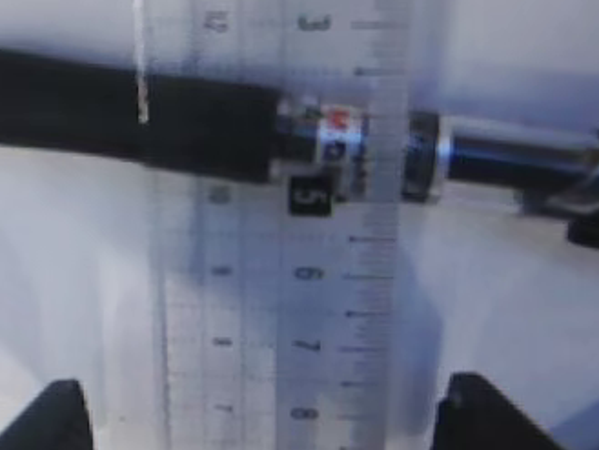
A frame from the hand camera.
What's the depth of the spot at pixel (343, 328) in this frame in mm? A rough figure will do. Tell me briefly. Roughly 118 millimeters from the viewpoint.
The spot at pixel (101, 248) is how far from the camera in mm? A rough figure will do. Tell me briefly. Estimated at 120 millimeters.
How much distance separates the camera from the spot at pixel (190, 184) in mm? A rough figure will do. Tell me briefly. About 114 millimeters.
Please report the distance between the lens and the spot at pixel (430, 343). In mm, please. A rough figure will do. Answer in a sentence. Its depth is about 123 millimeters.
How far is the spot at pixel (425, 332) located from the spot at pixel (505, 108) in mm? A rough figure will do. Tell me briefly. Estimated: 33 millimeters.
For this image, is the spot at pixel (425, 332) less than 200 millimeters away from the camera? yes
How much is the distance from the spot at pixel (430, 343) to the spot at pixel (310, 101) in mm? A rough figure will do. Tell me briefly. Close to 39 millimeters.
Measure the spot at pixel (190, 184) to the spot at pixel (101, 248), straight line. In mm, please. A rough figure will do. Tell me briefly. 16 millimeters
